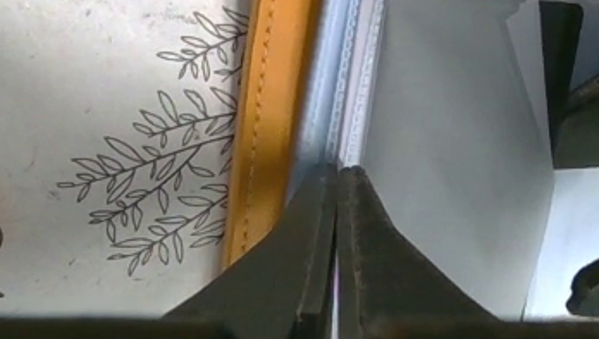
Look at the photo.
(1) Compared with the spot at pixel column 410, row 205, is the spot at pixel column 209, row 49 closer to the camera?
(a) No (b) Yes
Solution: b
(2) What distance is the spot at pixel column 186, row 143 from the camera at?
(a) 13.9 cm (b) 7.6 cm
Solution: a
(3) Between the spot at pixel column 555, row 155 and the spot at pixel column 422, row 66, which is nearer the lens?
(a) the spot at pixel column 422, row 66 (b) the spot at pixel column 555, row 155
Solution: a
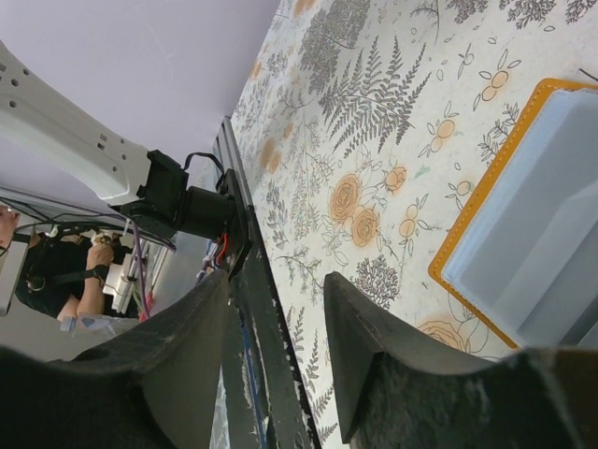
(4) Compared with the spot at pixel column 263, row 201, is the spot at pixel column 223, row 56 closer to the camera?
(a) Yes (b) No
Solution: b
(5) What distance is the spot at pixel column 464, row 236 from the camera at?
(a) 19.2 cm (b) 29.6 cm
Solution: a
(6) Between the spot at pixel column 481, row 123 and the spot at pixel column 366, row 91, which is nearer the lens?
(a) the spot at pixel column 481, row 123 (b) the spot at pixel column 366, row 91
Solution: a
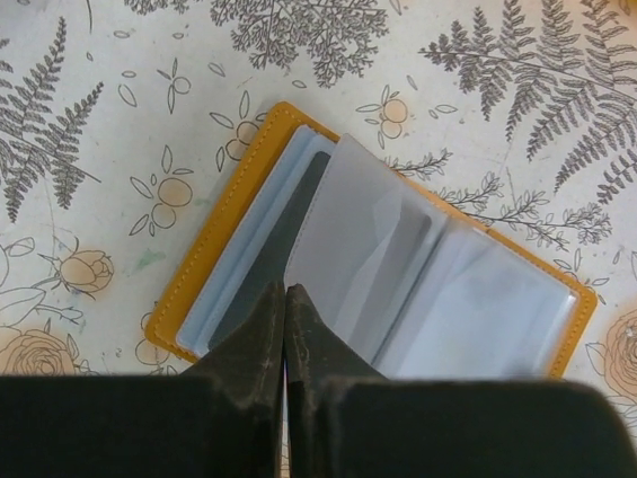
(7) Compared with the spot at pixel column 24, row 21, is the spot at pixel column 463, row 16 closer to the camera?
(a) Yes (b) No
Solution: b
(8) What distance is the spot at pixel column 445, row 214 from the camera at?
(a) 11.6 cm (b) 19.8 cm
Solution: b
(9) Between the spot at pixel column 204, row 339 and the spot at pixel column 548, row 129, which is nearer the lens?
(a) the spot at pixel column 548, row 129 (b) the spot at pixel column 204, row 339
Solution: b
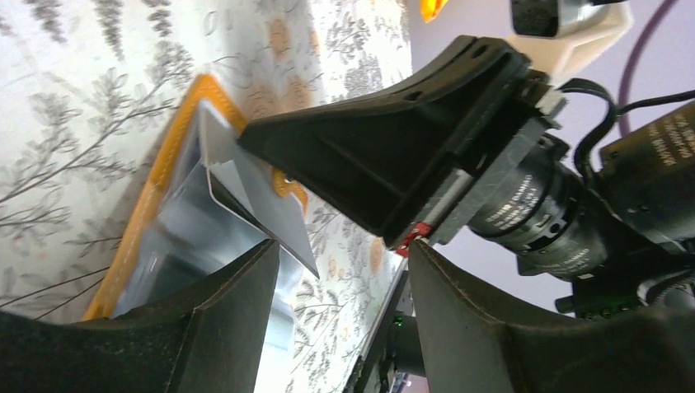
(10) Compared with the spot at pixel column 266, row 60, is the spot at pixel column 378, row 159 closer to the camera?
(a) No (b) Yes
Solution: b
(11) What distance is the spot at pixel column 516, row 99 from the camera at?
(a) 21.2 cm (b) 14.6 cm
Solution: b
(12) Between the spot at pixel column 159, row 102 and the spot at pixel column 59, row 150, which is nearer the lens?
(a) the spot at pixel column 159, row 102 (b) the spot at pixel column 59, row 150
Solution: b
